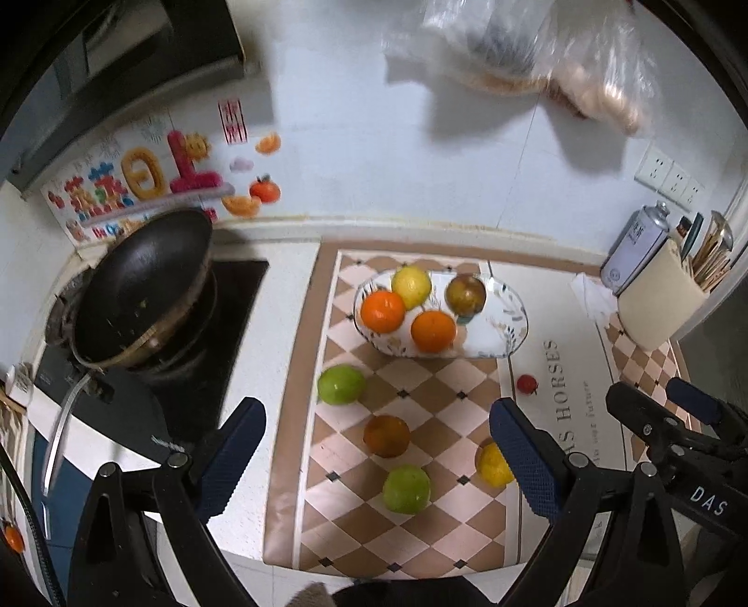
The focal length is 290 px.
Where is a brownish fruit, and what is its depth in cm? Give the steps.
Position in the image: (466, 292)
Edges: (465, 273), (465, 316)
Size in pixels = 316 − 273 = 43 px
Real size ≈ 6.3 cm
Distance from the camera = focal length × real size / size in pixels = 290 × 6.3 / 43 = 42.5 cm
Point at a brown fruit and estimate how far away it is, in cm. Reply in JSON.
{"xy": [385, 433], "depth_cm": 30.1}
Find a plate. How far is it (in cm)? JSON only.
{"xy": [497, 331], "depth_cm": 42.2}
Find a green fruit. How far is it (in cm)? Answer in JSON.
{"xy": [406, 491], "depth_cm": 26.3}
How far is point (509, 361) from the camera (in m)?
0.402
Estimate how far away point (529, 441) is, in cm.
7.6
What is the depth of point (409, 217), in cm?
50.5
